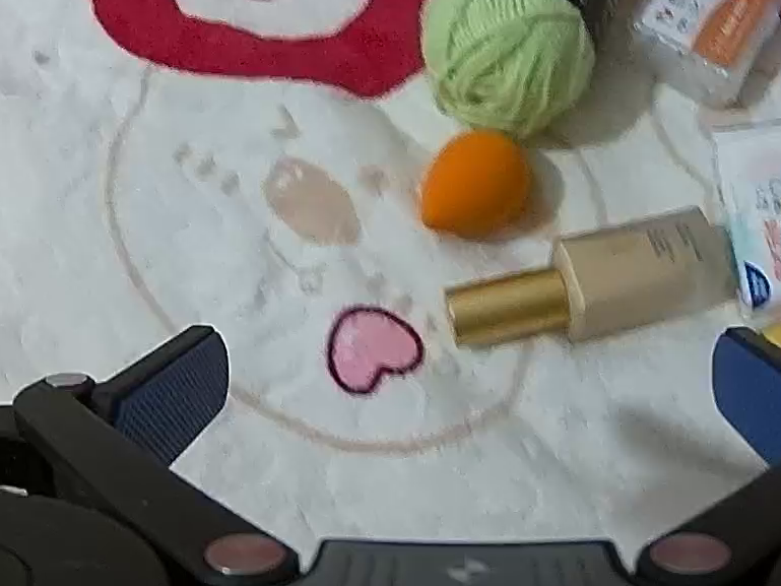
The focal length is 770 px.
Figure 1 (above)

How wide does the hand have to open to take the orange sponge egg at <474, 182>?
around 45 mm
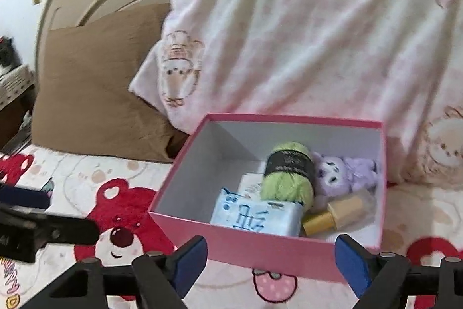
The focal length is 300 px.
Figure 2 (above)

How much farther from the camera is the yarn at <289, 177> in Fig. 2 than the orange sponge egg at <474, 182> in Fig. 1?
91 mm
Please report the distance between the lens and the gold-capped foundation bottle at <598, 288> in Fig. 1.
around 292 mm
